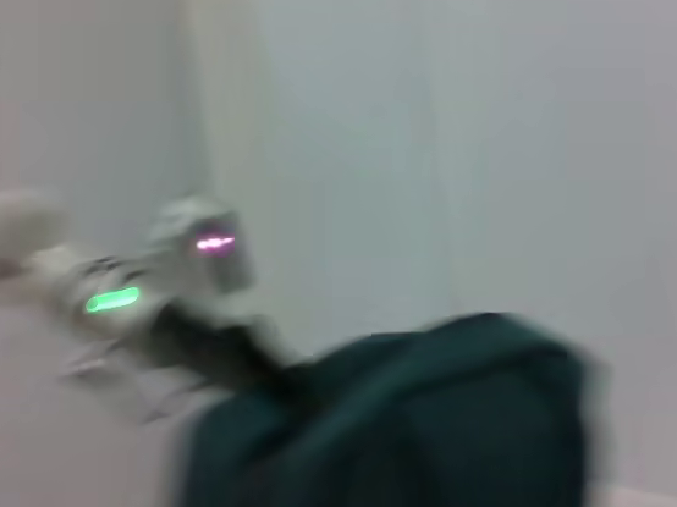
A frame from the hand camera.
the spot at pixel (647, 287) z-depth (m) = 0.606
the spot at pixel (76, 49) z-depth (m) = 1.438
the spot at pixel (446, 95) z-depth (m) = 0.761
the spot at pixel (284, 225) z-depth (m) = 1.108
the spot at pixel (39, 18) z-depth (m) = 1.409
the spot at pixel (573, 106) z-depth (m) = 0.636
